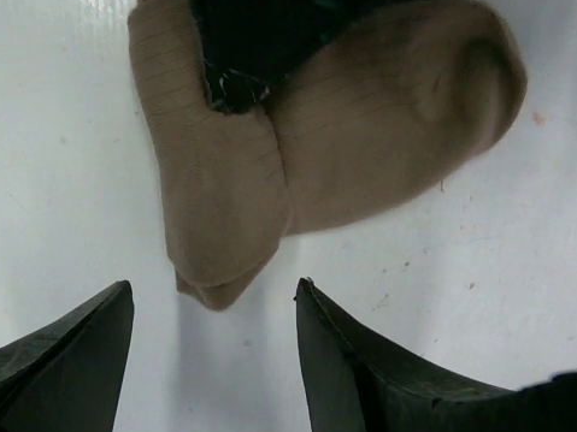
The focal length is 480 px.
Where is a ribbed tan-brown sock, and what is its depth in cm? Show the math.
Location: (416, 92)
Opposite edges: (157, 156), (525, 87)
Span in pixels = sqrt((525 - 157)^2 + (156 - 87)^2) = 374 px
Physical span ≈ 13.7 cm
Distance from the camera = focal length * physical span / span in pixels = 480 * 13.7 / 374 = 17.6 cm
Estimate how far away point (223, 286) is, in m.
0.157
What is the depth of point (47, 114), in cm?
18.4
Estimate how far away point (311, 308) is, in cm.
12.1
